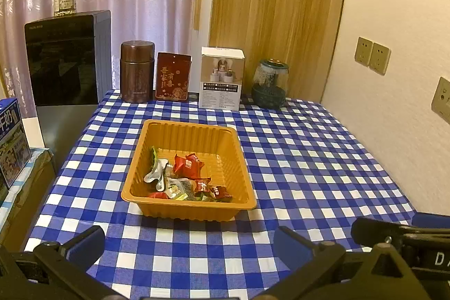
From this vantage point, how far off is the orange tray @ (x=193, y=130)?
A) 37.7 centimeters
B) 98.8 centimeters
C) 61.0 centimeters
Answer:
C
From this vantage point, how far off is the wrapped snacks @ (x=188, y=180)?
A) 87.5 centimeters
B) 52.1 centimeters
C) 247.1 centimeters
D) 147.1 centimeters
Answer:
B
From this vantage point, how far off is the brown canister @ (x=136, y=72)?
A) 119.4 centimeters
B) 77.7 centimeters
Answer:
B
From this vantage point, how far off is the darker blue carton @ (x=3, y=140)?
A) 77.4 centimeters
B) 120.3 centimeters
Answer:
A
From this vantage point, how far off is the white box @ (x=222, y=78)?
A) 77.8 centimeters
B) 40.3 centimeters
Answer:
A
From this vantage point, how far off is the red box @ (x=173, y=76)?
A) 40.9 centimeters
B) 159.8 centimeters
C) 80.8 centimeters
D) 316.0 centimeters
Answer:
C
